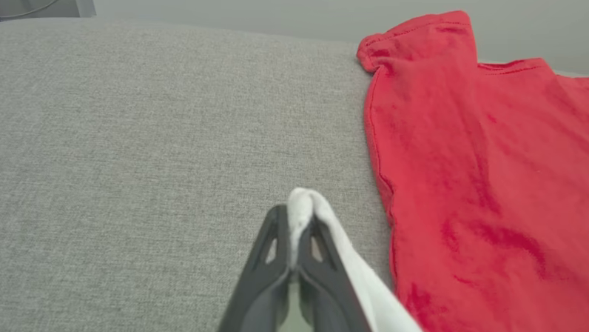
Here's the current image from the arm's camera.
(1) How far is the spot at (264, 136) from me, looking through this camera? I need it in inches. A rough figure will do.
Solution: Estimated at 9 in.
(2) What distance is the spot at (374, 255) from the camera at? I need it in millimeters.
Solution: About 184 mm.
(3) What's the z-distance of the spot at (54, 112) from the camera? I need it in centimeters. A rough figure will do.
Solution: 23 cm or so.
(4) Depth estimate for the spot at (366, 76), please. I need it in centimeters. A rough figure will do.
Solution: I'd estimate 32 cm.
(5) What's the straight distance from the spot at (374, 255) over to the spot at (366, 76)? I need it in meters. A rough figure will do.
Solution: About 0.18 m apart.
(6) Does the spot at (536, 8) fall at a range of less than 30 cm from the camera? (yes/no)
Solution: no
